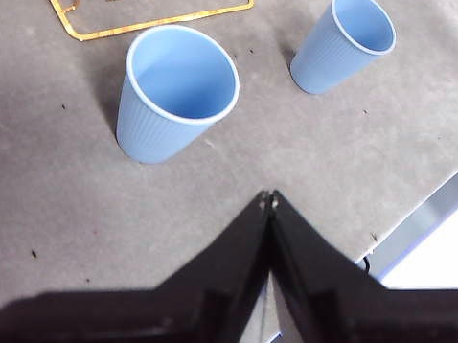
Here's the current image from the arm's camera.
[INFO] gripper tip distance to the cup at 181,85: 261 mm
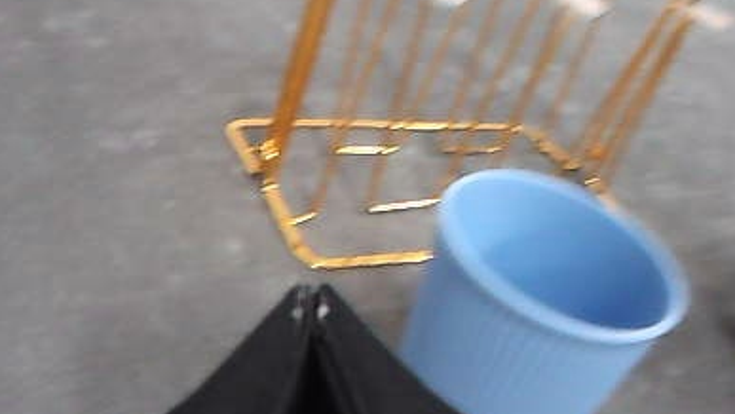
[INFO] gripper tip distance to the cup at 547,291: 222 mm
